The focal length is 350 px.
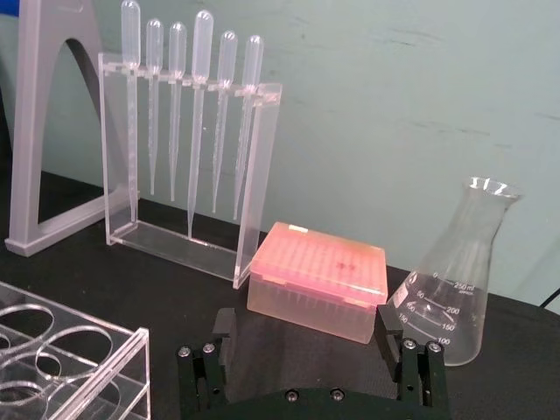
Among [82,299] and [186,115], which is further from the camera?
[186,115]

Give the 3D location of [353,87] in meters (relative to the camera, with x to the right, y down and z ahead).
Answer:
(0.135, -0.226, 0.632)

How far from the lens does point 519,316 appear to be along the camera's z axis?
0.362 meters

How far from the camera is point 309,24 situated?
0.612m

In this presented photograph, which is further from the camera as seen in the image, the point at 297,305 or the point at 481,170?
the point at 481,170

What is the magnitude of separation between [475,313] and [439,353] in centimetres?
15.6

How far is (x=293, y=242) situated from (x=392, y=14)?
464mm

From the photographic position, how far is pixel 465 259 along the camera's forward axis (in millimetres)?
258

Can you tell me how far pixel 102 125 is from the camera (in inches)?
12.37

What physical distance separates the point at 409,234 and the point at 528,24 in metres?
0.407

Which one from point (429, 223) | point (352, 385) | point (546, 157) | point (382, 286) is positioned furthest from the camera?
point (429, 223)

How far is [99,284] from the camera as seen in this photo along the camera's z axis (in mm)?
306

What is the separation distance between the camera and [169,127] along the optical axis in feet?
2.485

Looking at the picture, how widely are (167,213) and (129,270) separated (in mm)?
126

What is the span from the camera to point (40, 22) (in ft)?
0.923

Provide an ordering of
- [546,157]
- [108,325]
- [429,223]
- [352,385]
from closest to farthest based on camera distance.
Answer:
[108,325], [352,385], [546,157], [429,223]

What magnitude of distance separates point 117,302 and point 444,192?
1.984 ft

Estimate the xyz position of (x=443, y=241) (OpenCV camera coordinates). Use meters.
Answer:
(0.132, 0.025, 0.277)

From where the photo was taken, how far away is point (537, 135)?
0.586 meters

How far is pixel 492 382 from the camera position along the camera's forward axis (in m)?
0.277

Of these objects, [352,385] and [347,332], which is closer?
[352,385]

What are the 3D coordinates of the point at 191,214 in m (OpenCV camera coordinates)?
(-0.089, 0.004, 0.345)

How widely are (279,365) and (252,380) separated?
0.025 metres
